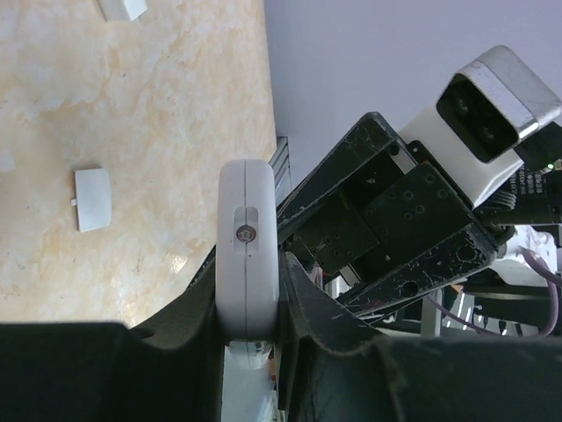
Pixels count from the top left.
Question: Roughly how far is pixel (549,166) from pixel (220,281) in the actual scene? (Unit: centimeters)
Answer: ~16.0 cm

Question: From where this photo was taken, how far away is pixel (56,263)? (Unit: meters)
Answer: That's 0.272 m.

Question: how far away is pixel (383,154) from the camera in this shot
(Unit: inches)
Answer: 8.8 in or so.

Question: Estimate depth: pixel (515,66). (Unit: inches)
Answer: Approximately 6.7 in.

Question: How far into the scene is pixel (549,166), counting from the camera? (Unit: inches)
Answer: Roughly 6.9 in from the viewpoint.

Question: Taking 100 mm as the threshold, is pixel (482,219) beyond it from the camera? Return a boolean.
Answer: true

